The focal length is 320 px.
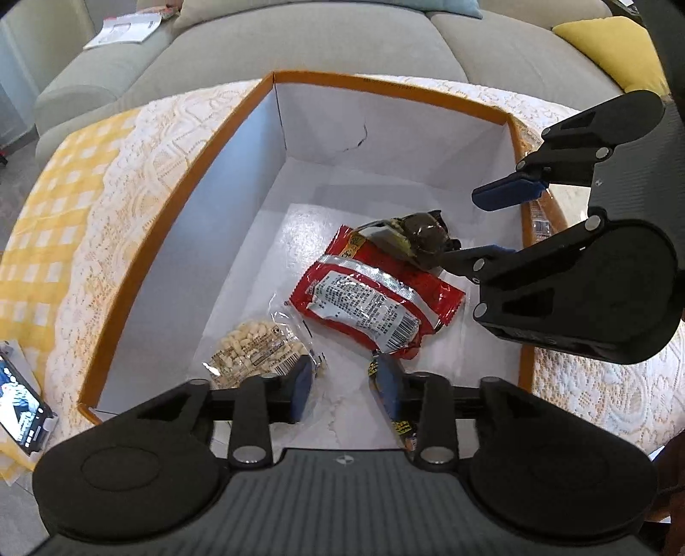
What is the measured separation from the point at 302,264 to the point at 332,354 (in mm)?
82

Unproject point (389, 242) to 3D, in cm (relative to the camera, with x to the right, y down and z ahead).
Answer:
(3.4, -3.2, 23.3)

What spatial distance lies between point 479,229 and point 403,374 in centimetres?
20.9

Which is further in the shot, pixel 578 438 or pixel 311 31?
pixel 311 31

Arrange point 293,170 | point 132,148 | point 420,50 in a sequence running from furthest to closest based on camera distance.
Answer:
point 420,50
point 132,148
point 293,170

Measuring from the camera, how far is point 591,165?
0.099 metres

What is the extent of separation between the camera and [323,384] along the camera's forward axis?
0.229m

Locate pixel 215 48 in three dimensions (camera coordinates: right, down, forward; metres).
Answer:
(-0.272, -0.502, 0.493)

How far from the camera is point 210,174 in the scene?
0.197 meters

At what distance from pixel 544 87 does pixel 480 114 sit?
1.517ft

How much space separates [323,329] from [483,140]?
0.209 meters

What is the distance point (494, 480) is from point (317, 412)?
0.611 feet

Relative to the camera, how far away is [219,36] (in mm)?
518

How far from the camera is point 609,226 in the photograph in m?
0.080

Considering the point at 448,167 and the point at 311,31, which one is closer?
the point at 448,167

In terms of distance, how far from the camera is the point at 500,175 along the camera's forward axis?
0.741ft

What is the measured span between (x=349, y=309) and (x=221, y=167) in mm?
139

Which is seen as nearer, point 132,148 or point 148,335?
point 148,335

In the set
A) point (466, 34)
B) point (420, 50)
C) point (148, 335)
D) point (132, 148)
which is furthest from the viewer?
point (466, 34)

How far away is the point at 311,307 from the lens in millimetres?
239

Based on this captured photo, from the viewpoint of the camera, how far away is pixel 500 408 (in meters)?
0.074

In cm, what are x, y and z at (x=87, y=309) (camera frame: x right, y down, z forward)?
(-26.6, 2.5, 25.0)

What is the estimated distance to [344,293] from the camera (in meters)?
0.232
